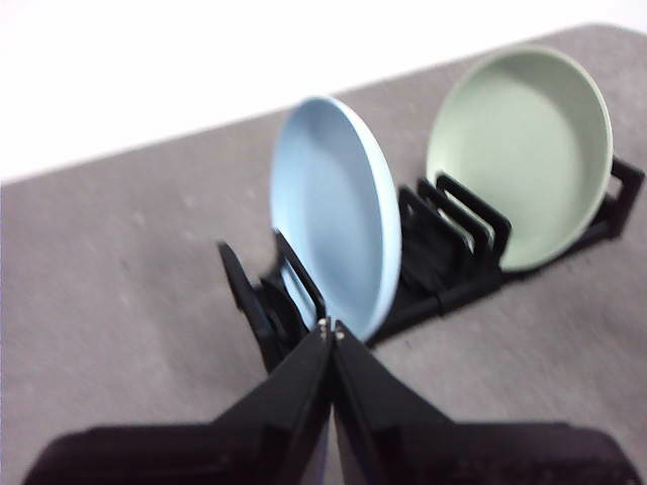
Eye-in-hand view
How far back from the lens is pixel (405, 195)? Measure in centimeters. Number only. 46.4
How far back from the lens is pixel (397, 414)? Measure in centimeters. Number only. 8.1
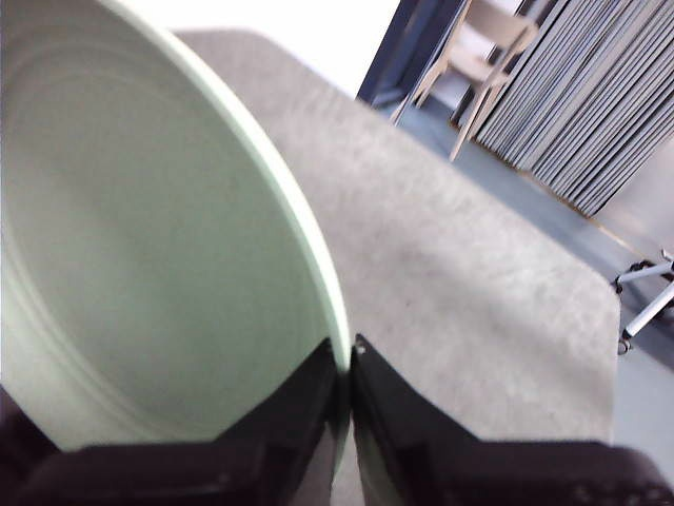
How far back from the lens is the green plate at (158, 263)? Measure in centimeters. Number only. 16.3
How far back from the lens is pixel (292, 444)? Measure in centimeters. Number only. 7.7
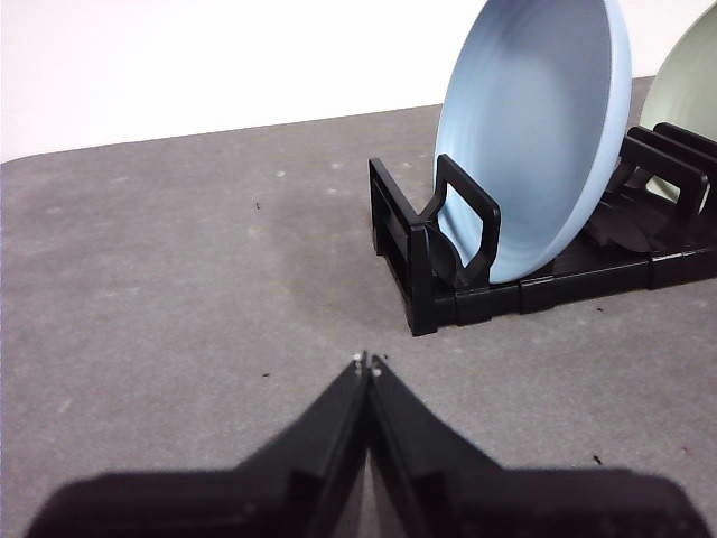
How far back from the lens is the blue plate at (527, 135)? Measure in centimeters. Number only. 34.2
How far back from the lens is the rack at (448, 263)? Measure in centimeters. Number only. 35.9
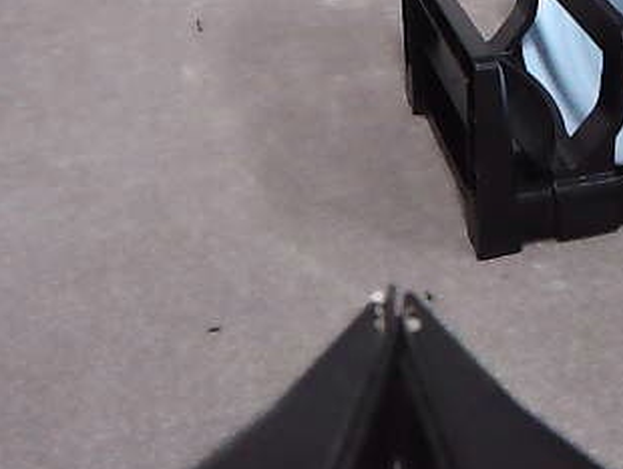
How far back from the lens is pixel (318, 423)? Measure in centimeters. Number only. 9.4
How far back from the lens is pixel (493, 135)? Measure in centimeters. Number only. 30.0
